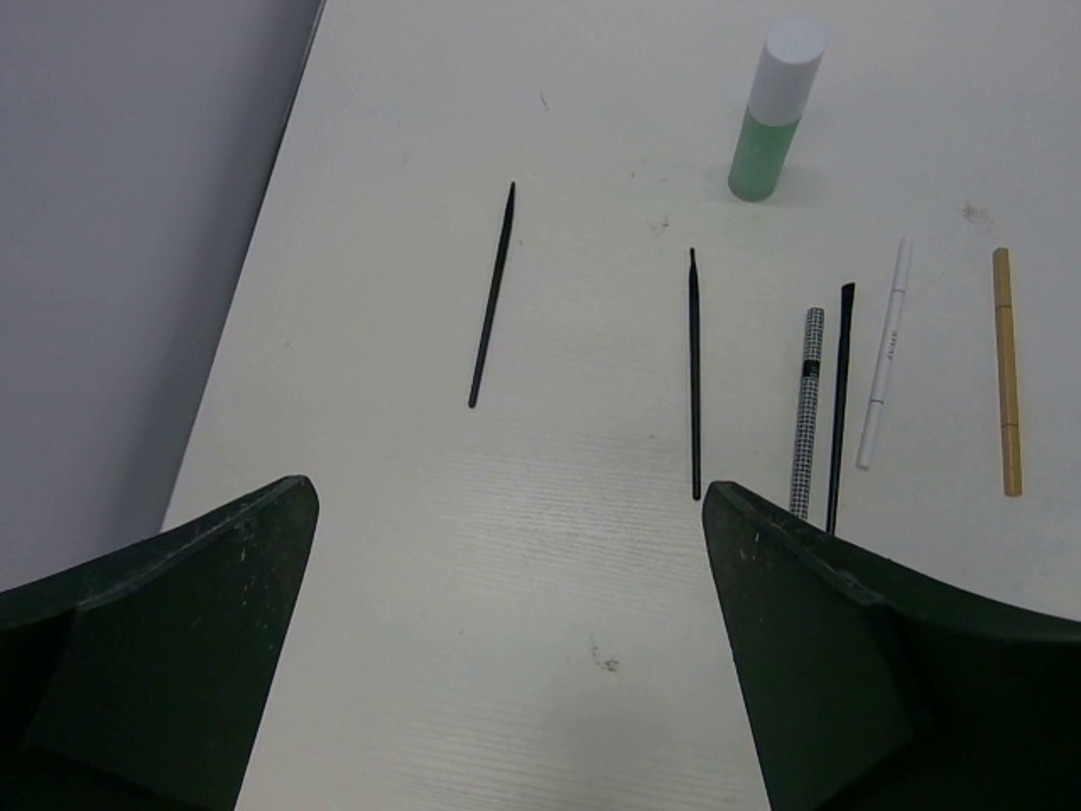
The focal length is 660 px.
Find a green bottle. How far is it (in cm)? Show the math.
Pixel: (794, 49)
Edge pixels: (748, 100), (799, 118)
Span in the image = √((799 − 748)² + (118 − 100)²) = 54 px
Physical span ≈ 2.9 cm
Depth = focal length × physical span / span in the image = 660 × 2.9 / 54 = 35.4 cm
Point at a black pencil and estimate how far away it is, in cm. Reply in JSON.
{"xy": [509, 212], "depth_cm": 44.5}
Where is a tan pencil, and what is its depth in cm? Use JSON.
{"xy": [1004, 296], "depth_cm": 38.7}
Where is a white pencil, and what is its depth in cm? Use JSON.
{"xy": [887, 347], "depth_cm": 38.7}
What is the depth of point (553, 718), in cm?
35.2
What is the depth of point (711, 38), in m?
0.469
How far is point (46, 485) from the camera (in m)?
0.362
